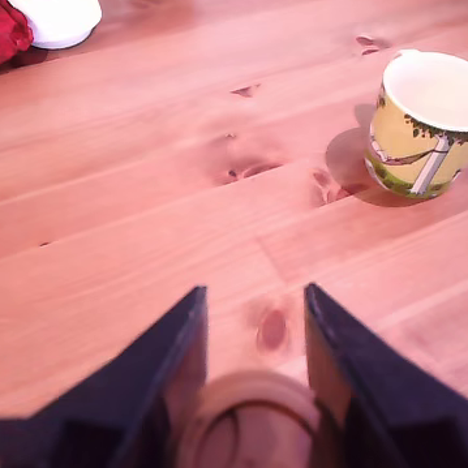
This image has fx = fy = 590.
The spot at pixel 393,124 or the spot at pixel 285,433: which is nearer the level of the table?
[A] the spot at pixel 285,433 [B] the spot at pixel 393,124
B
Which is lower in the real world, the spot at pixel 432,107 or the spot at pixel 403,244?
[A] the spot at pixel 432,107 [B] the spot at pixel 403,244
B
